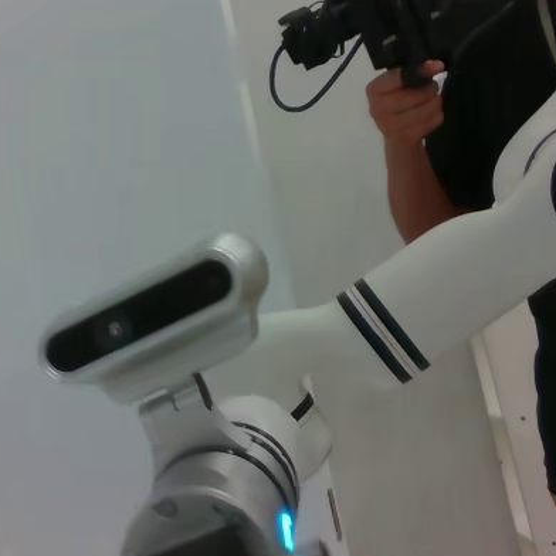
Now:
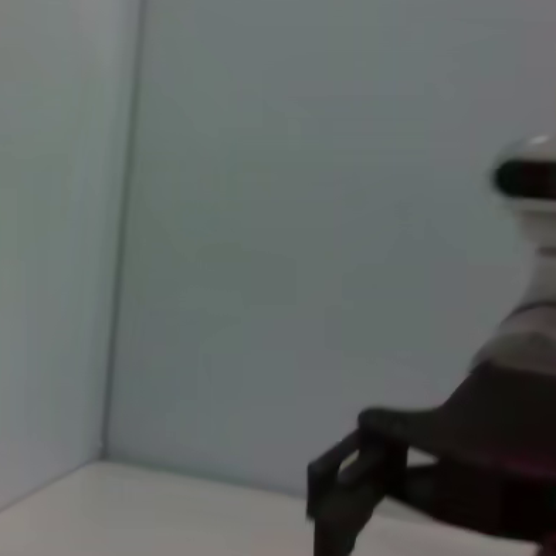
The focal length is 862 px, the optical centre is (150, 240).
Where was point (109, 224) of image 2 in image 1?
out of view
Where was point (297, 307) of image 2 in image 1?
[109, 495]
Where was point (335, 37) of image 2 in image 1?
[76, 218]
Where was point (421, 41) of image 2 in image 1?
[156, 205]
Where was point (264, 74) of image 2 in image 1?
[17, 267]
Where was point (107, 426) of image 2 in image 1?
out of view
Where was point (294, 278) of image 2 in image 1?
[99, 466]
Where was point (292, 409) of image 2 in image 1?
out of view
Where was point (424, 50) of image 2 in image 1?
[161, 212]
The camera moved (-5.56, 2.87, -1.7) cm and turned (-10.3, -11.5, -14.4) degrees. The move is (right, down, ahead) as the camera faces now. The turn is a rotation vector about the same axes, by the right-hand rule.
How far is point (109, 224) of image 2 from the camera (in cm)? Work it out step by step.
Same point in image 1: out of view, so can't triangulate
Depth by eye ≈ 84.5 cm
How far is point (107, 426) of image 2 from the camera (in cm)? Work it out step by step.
Same point in image 1: out of view, so can't triangulate
Depth by eye ≈ 87.4 cm
